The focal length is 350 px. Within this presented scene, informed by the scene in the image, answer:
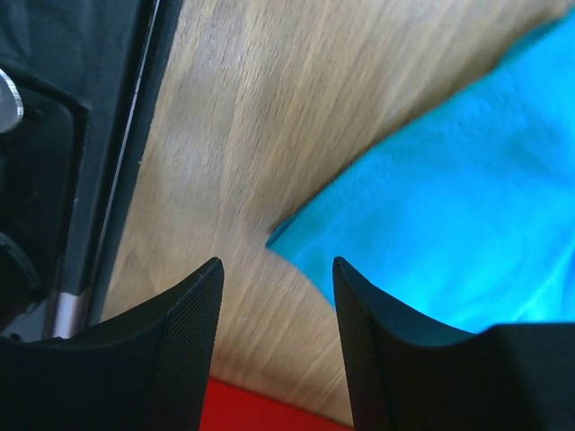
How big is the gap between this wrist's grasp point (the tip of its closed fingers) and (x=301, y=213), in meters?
0.03

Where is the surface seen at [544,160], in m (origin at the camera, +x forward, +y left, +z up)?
(0.138, -0.101, 0.023)

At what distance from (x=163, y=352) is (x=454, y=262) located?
0.444 feet

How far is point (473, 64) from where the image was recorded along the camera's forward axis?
128 millimetres

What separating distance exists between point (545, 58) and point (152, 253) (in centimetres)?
18.4

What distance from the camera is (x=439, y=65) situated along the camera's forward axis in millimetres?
129

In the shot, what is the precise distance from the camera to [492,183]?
146mm

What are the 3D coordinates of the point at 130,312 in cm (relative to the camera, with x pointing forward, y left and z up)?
(9.1, 4.1, -2.5)

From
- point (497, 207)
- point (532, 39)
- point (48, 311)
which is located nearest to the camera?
point (532, 39)

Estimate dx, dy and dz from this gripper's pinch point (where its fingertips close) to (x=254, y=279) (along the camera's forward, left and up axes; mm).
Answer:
(34, 12, -13)

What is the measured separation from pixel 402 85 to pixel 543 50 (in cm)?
4.6

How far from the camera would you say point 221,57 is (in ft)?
0.43

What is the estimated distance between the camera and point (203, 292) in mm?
114

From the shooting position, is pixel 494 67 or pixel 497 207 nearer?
pixel 494 67

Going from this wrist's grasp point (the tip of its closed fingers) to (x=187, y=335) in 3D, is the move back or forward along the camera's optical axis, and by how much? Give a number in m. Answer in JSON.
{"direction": "back", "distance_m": 0.052}

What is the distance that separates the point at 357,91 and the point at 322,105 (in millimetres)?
14

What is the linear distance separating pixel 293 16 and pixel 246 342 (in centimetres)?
16.8

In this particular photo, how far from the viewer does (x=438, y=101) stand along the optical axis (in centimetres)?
13.5

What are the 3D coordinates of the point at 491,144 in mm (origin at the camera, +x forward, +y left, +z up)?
(138, -80, 29)

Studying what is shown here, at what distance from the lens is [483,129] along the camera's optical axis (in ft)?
0.45

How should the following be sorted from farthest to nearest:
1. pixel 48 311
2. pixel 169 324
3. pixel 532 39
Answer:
pixel 48 311, pixel 532 39, pixel 169 324

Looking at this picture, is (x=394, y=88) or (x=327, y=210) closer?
(x=394, y=88)

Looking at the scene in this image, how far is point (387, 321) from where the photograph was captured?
81 mm

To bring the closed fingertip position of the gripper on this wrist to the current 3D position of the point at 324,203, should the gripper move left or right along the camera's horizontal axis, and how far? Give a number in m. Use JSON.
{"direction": "right", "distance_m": 0.021}

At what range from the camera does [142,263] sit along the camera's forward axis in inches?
7.20

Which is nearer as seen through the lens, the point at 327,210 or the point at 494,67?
the point at 494,67
